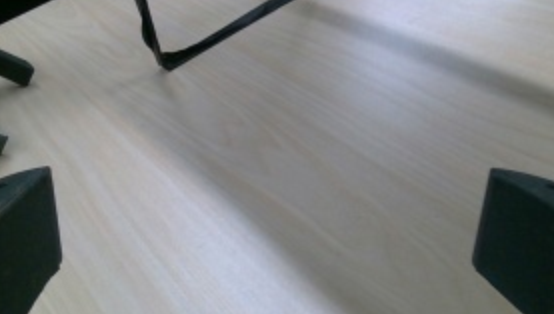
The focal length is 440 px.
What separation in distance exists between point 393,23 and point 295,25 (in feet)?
0.26

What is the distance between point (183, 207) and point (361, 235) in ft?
0.33

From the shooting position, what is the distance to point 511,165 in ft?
0.84

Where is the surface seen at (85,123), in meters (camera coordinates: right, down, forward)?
(-0.148, -0.026, 0.321)

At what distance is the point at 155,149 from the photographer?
0.960ft

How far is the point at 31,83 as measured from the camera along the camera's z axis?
36.9 cm

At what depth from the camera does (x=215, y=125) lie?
0.992 ft

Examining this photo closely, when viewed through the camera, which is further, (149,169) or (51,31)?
(51,31)

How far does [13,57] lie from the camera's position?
34.8 centimetres

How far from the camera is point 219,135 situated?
296mm

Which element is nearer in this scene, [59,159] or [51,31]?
[59,159]

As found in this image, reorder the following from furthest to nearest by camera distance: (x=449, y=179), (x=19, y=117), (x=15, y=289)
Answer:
1. (x=19, y=117)
2. (x=449, y=179)
3. (x=15, y=289)

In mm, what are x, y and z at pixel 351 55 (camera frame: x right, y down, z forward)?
(56, -79, 343)

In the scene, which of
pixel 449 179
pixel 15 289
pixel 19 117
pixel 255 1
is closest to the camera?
pixel 15 289

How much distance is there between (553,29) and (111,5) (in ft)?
1.32

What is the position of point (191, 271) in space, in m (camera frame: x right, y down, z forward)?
(-0.045, 0.060, 0.225)

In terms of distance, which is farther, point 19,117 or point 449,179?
point 19,117

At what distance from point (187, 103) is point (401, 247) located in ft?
0.60

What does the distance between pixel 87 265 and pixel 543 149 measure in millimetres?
264

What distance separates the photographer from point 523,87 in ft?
0.98

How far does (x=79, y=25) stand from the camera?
0.43m

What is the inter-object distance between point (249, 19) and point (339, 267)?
0.26 m

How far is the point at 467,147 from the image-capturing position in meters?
0.27
